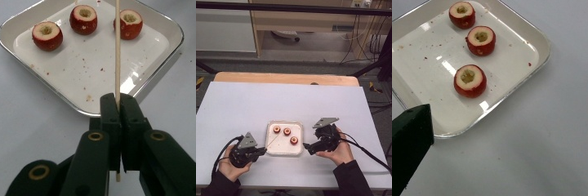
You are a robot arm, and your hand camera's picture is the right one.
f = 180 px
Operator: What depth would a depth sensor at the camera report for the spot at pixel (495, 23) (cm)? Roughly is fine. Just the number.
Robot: 21
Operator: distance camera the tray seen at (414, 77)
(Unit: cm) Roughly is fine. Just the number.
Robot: 19
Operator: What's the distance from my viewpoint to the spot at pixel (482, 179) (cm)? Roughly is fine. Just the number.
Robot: 15
